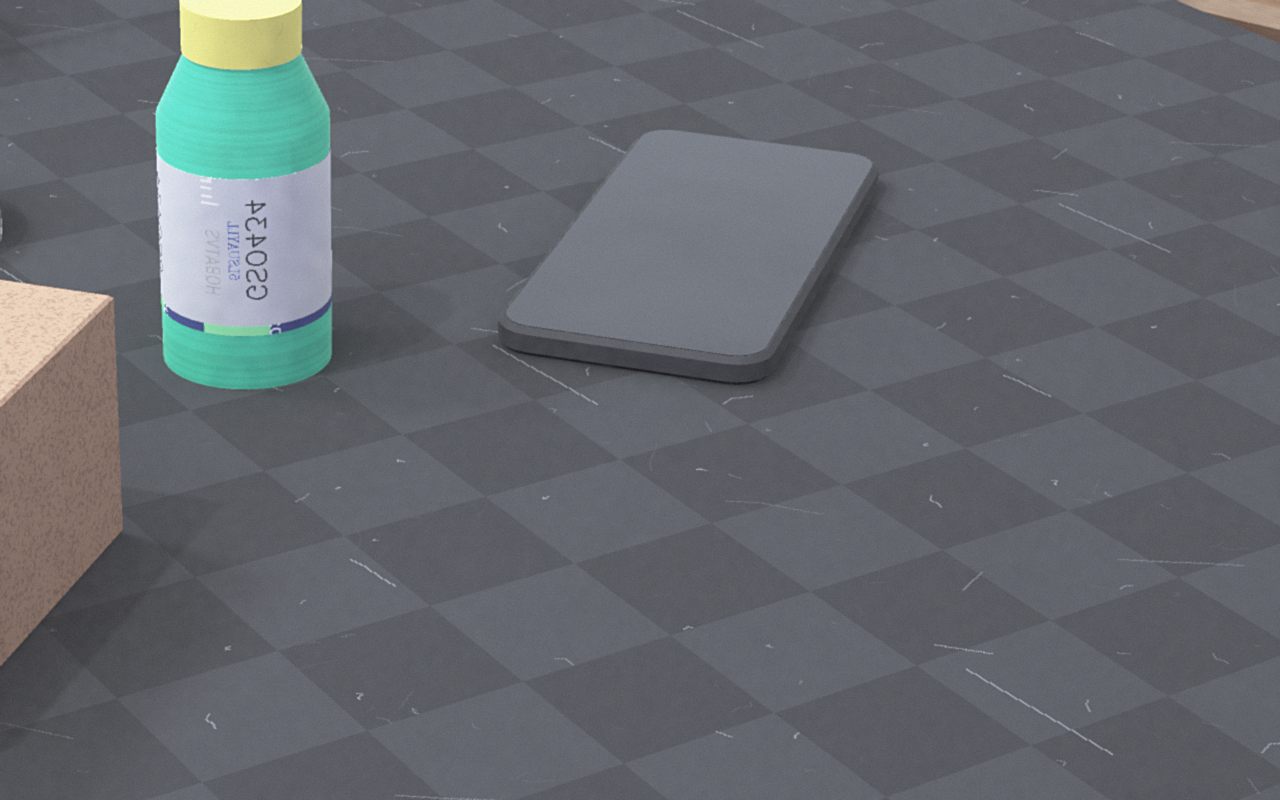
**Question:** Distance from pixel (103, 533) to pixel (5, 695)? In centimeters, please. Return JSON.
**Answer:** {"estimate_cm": 6.6}

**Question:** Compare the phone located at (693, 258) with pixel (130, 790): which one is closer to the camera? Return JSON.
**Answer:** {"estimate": "pixel (130, 790)"}

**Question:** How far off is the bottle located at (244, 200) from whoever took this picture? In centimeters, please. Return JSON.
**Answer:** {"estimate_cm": 82.9}

